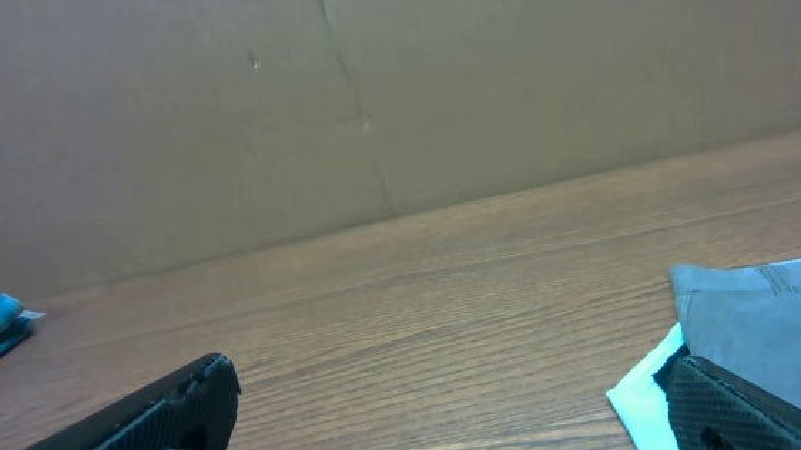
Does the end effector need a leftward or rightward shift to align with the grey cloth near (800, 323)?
right
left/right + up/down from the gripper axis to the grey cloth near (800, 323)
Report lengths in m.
right: 0.236m; down: 0.129m
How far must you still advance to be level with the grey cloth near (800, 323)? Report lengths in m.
around 0.182m
